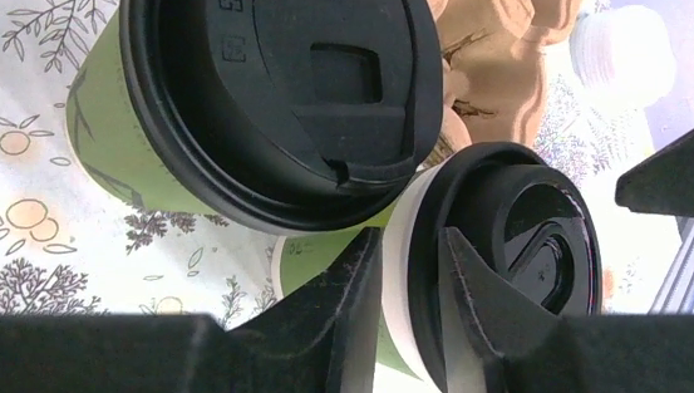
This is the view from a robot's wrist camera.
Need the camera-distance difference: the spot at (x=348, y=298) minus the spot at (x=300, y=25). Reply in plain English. About -2.5 centimeters.
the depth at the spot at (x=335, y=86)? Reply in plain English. That's 12.7 centimeters.
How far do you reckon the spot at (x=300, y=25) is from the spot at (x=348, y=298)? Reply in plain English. Around 6.2 centimeters, point to point.
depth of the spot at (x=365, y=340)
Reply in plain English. Approximately 12.3 centimeters.
